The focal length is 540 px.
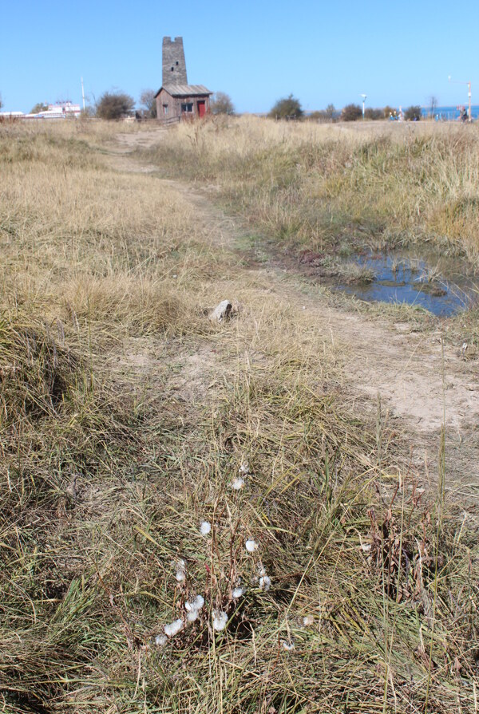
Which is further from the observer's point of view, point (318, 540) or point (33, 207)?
point (33, 207)

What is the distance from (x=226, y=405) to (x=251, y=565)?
1.15 meters

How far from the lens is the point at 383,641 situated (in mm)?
1747

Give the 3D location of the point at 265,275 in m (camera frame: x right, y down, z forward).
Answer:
(0.29, -0.91, 6.04)

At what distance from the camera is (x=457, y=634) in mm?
1755

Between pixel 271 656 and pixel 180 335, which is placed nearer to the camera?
pixel 271 656

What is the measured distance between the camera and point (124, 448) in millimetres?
2791

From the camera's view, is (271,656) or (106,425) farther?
(106,425)

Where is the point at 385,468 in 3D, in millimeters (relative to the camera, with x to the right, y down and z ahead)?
(705, 541, 2613)

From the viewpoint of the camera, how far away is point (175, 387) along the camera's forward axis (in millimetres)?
3307

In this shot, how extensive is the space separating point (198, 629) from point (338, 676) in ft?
1.55

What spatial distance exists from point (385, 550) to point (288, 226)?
20.6 feet

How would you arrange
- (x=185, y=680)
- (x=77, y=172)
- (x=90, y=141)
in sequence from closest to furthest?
(x=185, y=680), (x=77, y=172), (x=90, y=141)

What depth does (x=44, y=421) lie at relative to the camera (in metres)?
2.81

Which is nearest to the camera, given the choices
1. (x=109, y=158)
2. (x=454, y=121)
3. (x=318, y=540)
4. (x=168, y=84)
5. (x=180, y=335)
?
(x=318, y=540)

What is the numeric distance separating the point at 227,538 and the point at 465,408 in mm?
1882

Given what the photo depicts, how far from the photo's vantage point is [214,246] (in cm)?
688

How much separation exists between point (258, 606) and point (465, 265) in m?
5.29

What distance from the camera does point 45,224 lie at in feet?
20.0

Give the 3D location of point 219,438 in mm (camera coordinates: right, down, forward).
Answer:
(-102, 425, 2816)

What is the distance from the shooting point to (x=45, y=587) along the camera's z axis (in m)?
2.04

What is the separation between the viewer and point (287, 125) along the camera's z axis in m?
16.5

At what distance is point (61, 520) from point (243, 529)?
85cm
